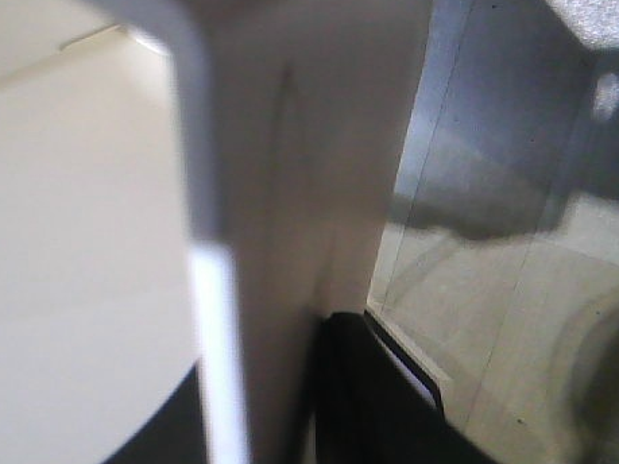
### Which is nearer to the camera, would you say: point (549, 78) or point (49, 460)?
Point (49, 460)

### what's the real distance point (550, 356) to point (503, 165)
Approximately 8.0 in

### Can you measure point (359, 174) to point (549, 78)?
Approximately 21.5 in

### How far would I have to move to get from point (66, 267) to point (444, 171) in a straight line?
Approximately 19.6 in

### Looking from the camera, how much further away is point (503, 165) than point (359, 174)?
Approximately 20.8 in

